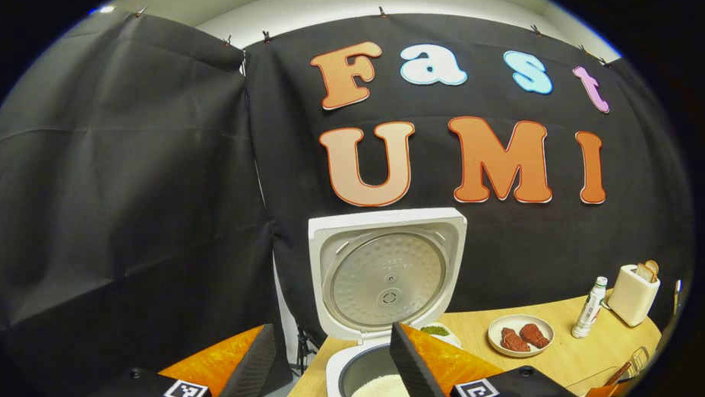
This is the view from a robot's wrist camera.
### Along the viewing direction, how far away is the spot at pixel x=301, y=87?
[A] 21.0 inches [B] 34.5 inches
[B]

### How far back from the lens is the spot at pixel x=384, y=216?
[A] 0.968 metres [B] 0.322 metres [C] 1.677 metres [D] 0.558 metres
[B]

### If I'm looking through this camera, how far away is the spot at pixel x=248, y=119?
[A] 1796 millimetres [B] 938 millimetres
[B]

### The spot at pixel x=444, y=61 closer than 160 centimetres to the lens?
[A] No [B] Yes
[B]

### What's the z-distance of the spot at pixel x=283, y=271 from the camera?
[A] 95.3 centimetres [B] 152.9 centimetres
[A]

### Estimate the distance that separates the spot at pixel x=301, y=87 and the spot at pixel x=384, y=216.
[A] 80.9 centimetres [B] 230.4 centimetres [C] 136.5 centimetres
[A]

